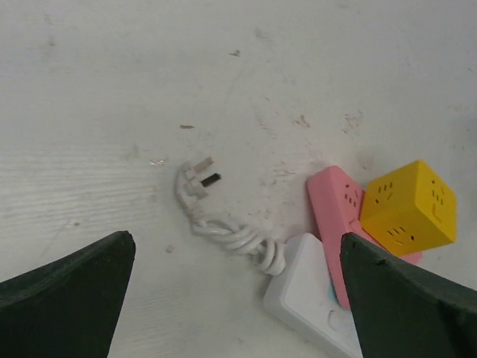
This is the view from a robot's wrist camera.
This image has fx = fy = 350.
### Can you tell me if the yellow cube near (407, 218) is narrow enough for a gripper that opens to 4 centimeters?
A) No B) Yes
A

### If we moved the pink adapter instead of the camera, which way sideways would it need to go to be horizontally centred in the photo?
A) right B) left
B

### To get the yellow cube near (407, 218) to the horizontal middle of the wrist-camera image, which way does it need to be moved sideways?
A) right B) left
B

